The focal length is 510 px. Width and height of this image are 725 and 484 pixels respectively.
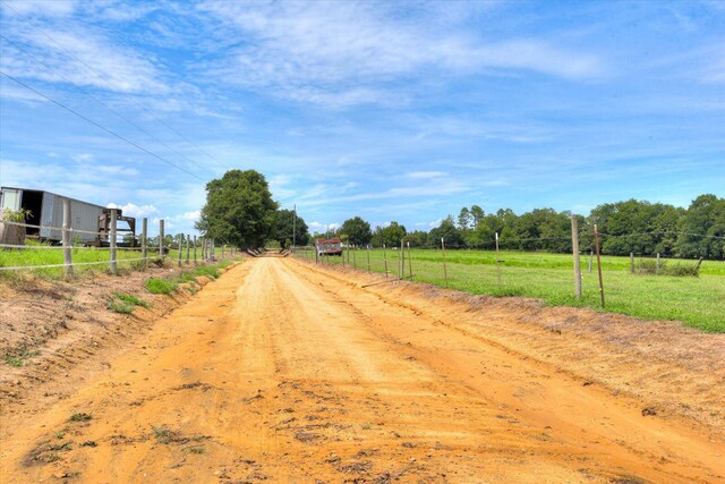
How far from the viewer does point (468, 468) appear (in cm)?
366

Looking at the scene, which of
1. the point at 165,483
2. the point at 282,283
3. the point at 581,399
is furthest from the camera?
the point at 282,283

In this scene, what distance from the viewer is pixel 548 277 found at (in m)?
23.1

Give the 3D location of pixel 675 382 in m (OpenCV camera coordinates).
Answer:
(3.73, 1.67, 6.10)

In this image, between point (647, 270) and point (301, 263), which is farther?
point (301, 263)

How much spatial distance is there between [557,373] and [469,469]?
3.97 m

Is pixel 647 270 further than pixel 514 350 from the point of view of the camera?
Yes

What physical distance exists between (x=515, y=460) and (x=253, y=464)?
6.41 feet

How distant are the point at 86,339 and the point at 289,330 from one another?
3.45 m

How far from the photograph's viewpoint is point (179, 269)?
22.7m

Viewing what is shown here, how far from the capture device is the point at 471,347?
28.8 ft

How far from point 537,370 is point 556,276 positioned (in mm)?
18724

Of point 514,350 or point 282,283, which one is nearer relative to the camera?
point 514,350

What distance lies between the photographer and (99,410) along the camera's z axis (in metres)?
4.91

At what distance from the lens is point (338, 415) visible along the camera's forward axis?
4.82 meters

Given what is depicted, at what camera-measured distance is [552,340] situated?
8.73 m

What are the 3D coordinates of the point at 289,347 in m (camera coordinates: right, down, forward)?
(-1.16, 1.67, 8.11)

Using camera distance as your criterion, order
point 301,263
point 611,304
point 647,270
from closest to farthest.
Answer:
point 611,304 < point 647,270 < point 301,263

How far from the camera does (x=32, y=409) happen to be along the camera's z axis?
16.1 ft

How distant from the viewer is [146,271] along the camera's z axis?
1812cm

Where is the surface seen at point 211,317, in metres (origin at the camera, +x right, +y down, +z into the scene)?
(-3.42, 1.72, 11.58)

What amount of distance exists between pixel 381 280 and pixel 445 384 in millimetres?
16161

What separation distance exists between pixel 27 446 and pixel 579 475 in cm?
421
